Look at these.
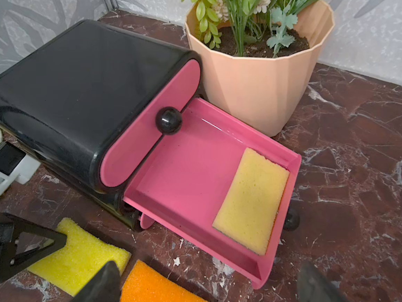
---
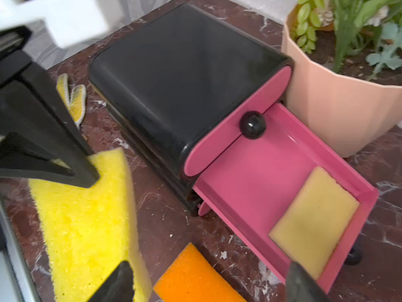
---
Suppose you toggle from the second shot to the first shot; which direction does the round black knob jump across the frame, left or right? left
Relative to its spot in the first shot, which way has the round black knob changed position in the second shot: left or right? right
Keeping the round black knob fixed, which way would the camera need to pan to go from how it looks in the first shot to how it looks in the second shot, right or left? left
